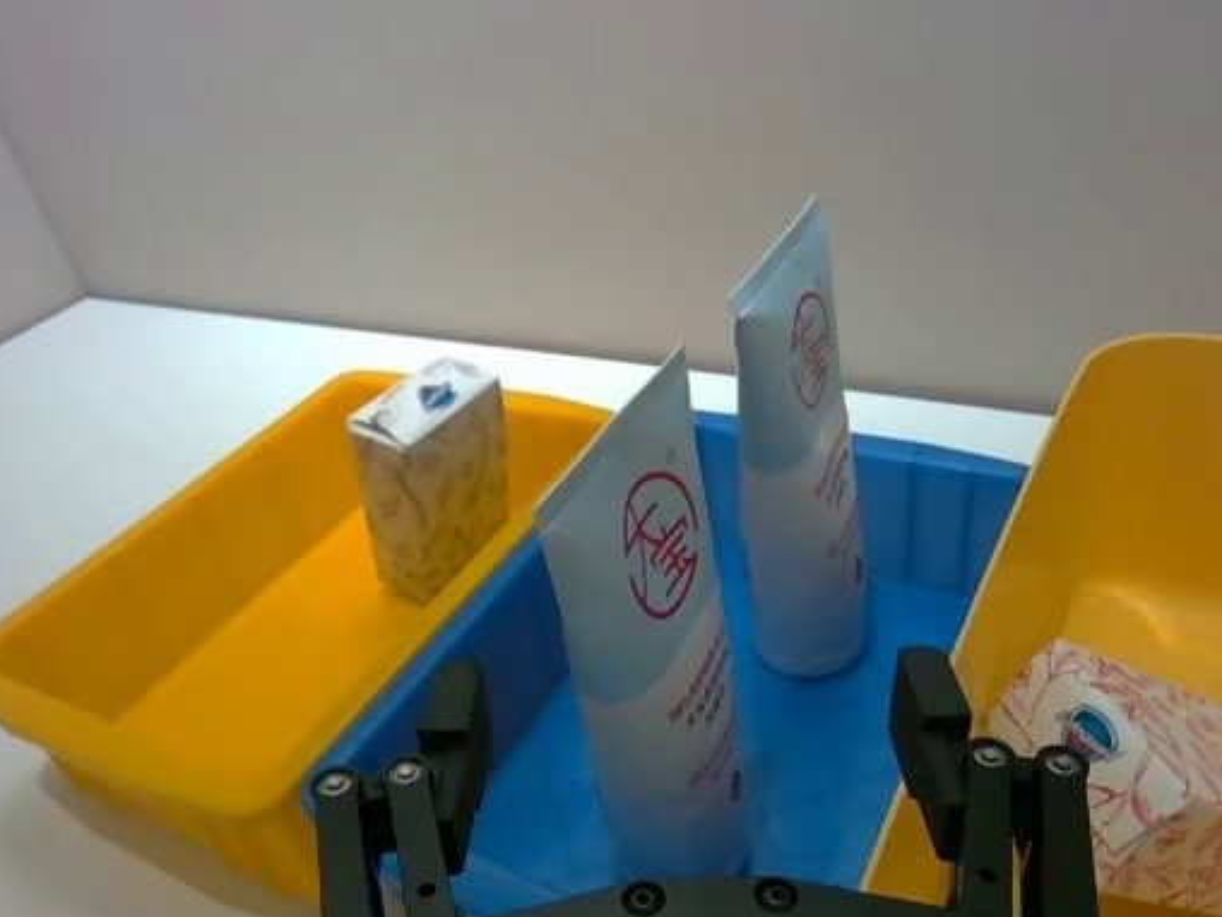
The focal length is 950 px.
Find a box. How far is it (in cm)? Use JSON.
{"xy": [1206, 824], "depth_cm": 23.6}
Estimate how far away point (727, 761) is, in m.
0.280
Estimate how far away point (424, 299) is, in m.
0.649
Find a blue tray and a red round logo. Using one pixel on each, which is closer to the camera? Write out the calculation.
Blue tray: at (821, 764), depth: about 34.8 cm
Red round logo: at (660, 523), depth: about 22.9 cm
Compare the depths: 22.9 < 34.8
Closer to the camera: red round logo
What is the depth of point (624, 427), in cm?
21.2
